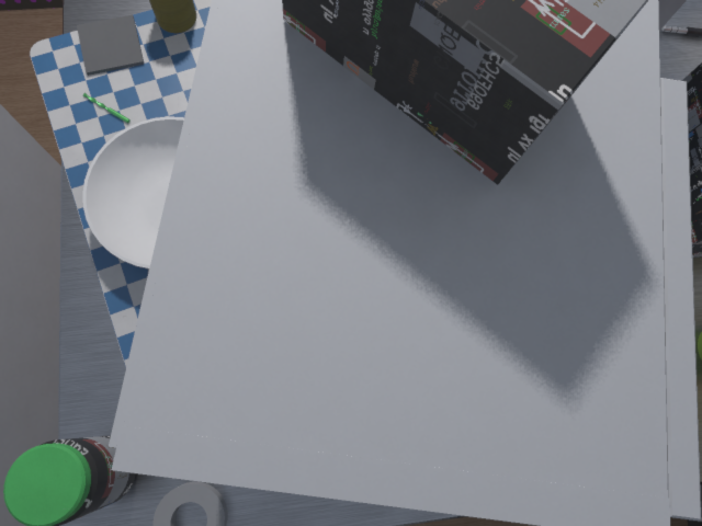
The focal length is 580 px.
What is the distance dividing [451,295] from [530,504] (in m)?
0.093

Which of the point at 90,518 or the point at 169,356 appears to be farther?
the point at 90,518

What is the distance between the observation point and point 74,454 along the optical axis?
1.385 ft

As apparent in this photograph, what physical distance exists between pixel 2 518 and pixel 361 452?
0.750 metres

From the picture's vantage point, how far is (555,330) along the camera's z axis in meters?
0.260

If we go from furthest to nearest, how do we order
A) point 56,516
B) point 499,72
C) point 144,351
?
point 56,516 → point 144,351 → point 499,72

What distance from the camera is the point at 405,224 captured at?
269 millimetres

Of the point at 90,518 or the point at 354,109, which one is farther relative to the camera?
the point at 90,518

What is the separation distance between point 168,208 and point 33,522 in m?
0.290

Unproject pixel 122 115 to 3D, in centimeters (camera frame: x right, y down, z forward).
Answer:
(-24.8, -16.0, 62.5)

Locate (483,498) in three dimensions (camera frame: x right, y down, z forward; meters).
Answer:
(0.055, 0.097, 0.239)

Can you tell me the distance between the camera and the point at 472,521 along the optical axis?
1.405 meters

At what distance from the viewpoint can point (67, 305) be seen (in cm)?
57.3

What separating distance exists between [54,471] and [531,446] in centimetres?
34.6

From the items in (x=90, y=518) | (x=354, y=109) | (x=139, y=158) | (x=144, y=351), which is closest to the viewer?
(x=144, y=351)

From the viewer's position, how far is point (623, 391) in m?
0.255

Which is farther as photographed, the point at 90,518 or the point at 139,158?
the point at 139,158

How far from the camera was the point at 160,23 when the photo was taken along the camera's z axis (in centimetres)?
65.3

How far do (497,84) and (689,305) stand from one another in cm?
14.2

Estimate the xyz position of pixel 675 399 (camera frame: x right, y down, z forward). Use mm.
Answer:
(144, 61, 256)

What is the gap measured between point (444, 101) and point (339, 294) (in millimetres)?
97

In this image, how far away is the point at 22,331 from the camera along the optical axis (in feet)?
2.856

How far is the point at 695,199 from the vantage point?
0.547 m
